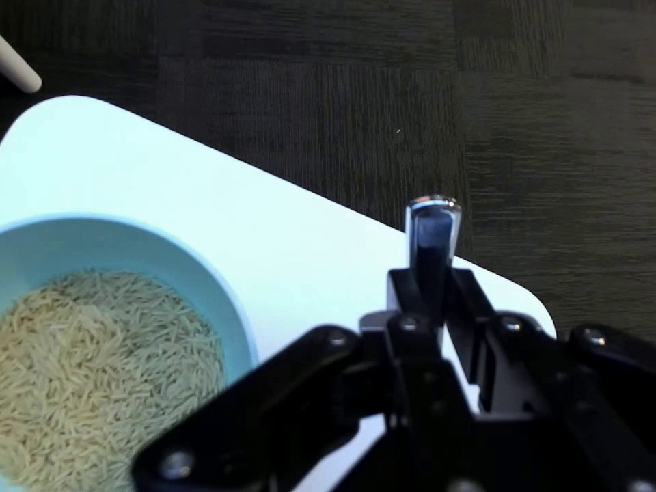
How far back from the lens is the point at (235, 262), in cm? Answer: approx. 29.5 cm
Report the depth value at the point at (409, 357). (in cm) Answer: approx. 10.9 cm
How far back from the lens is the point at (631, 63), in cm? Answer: approx. 120.5 cm
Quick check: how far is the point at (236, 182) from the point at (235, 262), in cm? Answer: approx. 5.0 cm
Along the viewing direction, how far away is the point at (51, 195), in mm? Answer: approx. 286 mm
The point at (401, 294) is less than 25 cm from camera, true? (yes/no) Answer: yes
